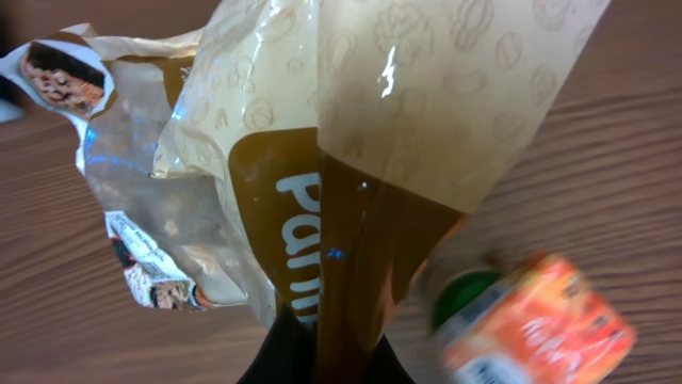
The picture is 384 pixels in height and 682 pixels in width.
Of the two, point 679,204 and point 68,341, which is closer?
point 679,204

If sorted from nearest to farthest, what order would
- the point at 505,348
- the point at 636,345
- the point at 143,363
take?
the point at 505,348 < the point at 636,345 < the point at 143,363

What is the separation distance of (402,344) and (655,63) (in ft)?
0.938

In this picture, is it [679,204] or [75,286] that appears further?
[75,286]

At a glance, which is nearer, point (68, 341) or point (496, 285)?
point (496, 285)

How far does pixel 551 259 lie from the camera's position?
0.163 m

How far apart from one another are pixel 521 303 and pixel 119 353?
0.329 metres

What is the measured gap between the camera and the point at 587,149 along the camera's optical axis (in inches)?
10.24

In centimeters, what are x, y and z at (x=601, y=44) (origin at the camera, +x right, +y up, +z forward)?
(20.2, 11.2, 26.2)

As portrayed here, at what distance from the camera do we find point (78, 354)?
0.310 meters

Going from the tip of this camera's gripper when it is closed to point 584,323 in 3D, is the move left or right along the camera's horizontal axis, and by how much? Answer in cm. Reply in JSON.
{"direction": "right", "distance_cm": 11.0}

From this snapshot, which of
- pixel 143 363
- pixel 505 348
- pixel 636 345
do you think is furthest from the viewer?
pixel 143 363

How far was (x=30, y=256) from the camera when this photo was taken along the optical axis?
0.321m

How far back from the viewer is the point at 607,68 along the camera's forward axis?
0.855ft

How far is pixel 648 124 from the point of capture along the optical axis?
25.5cm

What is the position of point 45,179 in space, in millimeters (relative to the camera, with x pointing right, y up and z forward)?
(-276, 10, 323)

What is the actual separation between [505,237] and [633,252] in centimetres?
9.0

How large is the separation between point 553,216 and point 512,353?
15.2 centimetres

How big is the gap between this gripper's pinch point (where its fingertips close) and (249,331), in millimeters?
224

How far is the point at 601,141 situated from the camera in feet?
0.850

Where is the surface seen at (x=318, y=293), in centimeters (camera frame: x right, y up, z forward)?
(-0.4, -2.2, 7.4)

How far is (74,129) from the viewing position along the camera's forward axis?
0.320m

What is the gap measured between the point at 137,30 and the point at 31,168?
0.544 ft

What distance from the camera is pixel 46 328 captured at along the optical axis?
316 millimetres

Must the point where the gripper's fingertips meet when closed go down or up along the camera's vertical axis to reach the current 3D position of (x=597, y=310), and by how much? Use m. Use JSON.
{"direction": "down", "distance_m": 0.020}

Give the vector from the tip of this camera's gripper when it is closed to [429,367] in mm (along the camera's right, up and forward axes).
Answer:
(72, -103, 173)

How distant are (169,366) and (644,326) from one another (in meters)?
0.376
